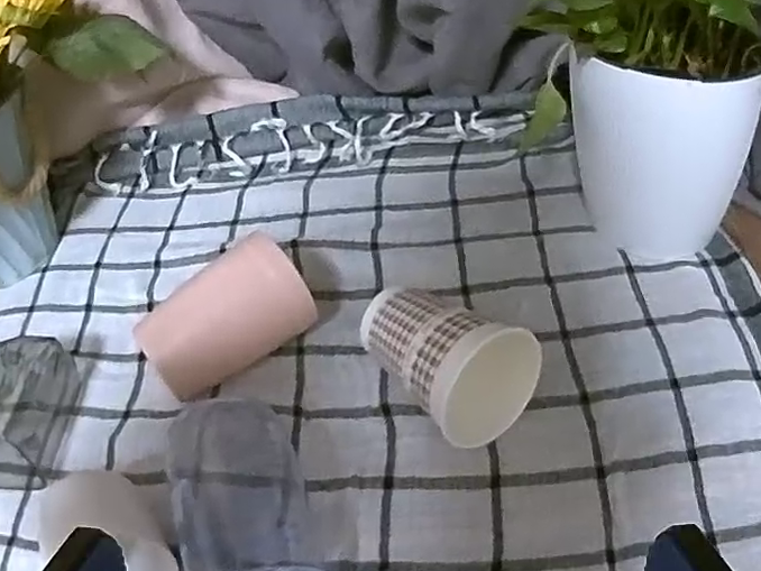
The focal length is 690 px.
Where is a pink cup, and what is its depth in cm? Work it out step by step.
Location: (246, 302)
Edges: (153, 368), (297, 269)
Size in pixels = sqrt((297 - 153)^2 + (368 - 269)^2) = 175 px
True size ≈ 10.8 cm
Distance = focal length * true size / size in pixels = 690 * 10.8 / 175 = 42.6 cm
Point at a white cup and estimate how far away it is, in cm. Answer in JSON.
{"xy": [470, 367], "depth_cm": 35.6}
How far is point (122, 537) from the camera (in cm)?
31.2
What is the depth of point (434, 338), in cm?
37.4
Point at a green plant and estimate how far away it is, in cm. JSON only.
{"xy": [644, 12], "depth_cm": 39.1}
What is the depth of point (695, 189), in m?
0.432
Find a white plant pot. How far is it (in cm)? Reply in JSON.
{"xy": [663, 145], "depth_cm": 40.7}
